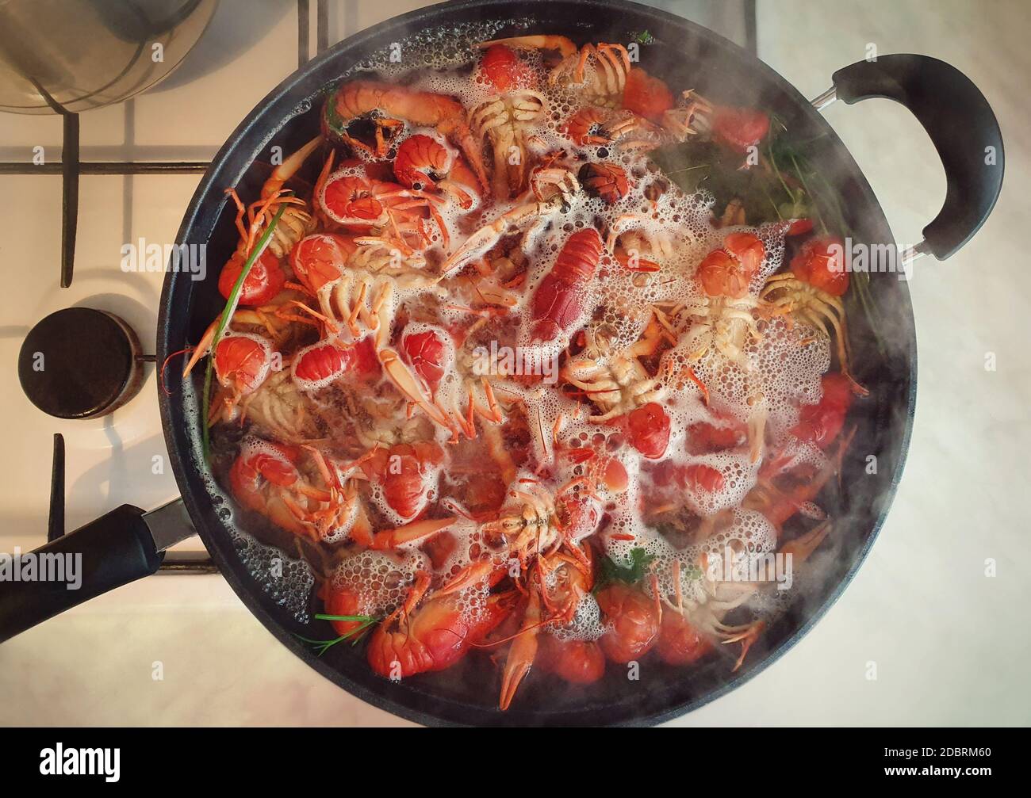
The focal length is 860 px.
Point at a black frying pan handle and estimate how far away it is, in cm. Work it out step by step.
Location: (947, 131)
Edge pixels: (895, 55), (986, 219)
Size in pixels = √((986 - 895)² + (219 - 55)²) = 188 px
Actual size ≈ 7.3 cm
Distance from the camera = focal length · actual size / size in pixels = 860 · 7.3 / 188 = 33.4 cm
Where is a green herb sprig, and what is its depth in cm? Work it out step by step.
Location: (226, 322)
Edge pixels: (205, 457), (279, 206)
Size in pixels = √((279 - 205)² + (457 - 206)²) = 262 px
Actual size ≈ 11.2 cm
Distance from the camera = focal length · actual size / size in pixels = 860 · 11.2 / 262 = 36.8 cm
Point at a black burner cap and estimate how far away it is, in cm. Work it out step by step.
Location: (81, 364)
Edge pixels: (17, 371), (139, 357)
Size in pixels = √((139 - 17)² + (371 - 357)²) = 123 px
Actual size ≈ 5.6 cm
Distance from the camera = focal length · actual size / size in pixels = 860 · 5.6 / 123 = 39.2 cm
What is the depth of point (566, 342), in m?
0.388
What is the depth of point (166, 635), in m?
0.422
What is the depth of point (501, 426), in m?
0.386
